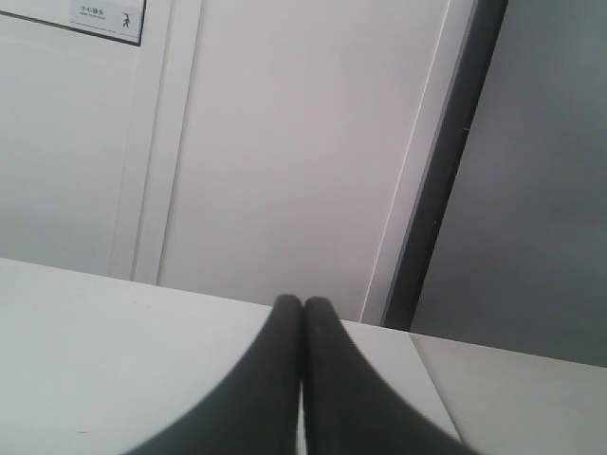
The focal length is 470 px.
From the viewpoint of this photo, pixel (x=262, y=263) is 118.3 cm away.
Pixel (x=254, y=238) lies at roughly 116.7 cm from the camera.
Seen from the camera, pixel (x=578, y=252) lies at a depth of 107.6 cm.
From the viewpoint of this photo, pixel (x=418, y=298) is 116.5 cm away.
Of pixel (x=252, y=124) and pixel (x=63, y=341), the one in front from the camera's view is pixel (x=63, y=341).
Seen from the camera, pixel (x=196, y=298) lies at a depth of 75.7 cm.
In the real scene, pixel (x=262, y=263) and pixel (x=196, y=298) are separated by 43.2 cm, point to point.
